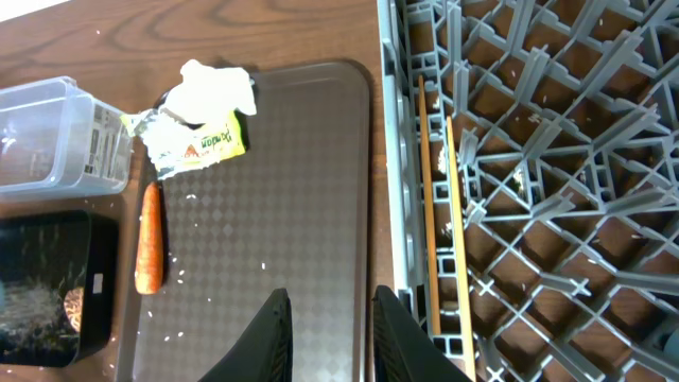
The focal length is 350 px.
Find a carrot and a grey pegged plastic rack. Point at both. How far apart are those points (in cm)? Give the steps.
Carrot: at (150, 248), depth ~ 40.4 cm
Grey pegged plastic rack: at (574, 158), depth ~ 29.2 cm
Offset across the image ~ 43.4 cm
Depth offset = 40.4 - 29.2 = 11.2 cm
Total distance = sqrt(offset across the image**2 + depth offset**2) = sqrt(43.4**2 + 11.2**2) = 44.8 cm
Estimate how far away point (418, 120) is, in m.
0.337
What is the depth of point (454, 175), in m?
0.309
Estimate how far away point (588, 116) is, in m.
0.297
